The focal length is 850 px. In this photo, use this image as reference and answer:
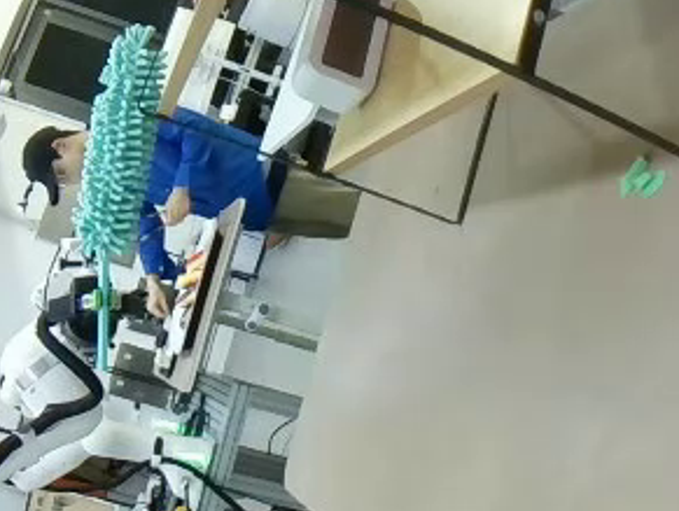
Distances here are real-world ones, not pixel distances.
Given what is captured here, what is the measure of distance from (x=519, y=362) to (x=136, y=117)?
20.81 inches

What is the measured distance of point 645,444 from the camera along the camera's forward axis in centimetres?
50.2

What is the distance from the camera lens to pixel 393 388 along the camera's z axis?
912 millimetres

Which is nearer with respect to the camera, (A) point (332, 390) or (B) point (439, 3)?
(B) point (439, 3)

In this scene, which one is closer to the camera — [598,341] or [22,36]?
[598,341]

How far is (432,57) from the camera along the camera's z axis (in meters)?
0.598

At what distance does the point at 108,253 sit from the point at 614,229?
578 mm

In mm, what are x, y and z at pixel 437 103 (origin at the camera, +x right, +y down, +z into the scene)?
(64, -101, 555)

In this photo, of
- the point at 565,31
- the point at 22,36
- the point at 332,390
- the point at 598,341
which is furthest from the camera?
the point at 22,36

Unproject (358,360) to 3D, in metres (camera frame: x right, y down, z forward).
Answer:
(0.022, 0.131, 1.061)

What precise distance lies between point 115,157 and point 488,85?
1.830 feet

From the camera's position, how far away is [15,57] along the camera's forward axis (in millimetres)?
4875

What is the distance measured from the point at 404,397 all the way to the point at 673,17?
470mm

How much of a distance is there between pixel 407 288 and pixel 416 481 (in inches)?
10.34

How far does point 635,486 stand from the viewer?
1.626 ft

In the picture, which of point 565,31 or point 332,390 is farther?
point 332,390

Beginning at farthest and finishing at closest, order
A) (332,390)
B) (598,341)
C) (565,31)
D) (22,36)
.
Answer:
1. (22,36)
2. (332,390)
3. (565,31)
4. (598,341)

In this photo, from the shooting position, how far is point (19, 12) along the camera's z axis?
186.17 inches

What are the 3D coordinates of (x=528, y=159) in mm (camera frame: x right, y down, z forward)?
(175, -91, 778)

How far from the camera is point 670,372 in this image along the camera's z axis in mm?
500

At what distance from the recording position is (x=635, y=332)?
0.549m

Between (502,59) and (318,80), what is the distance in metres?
0.245

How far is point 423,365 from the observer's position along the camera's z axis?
2.821 ft
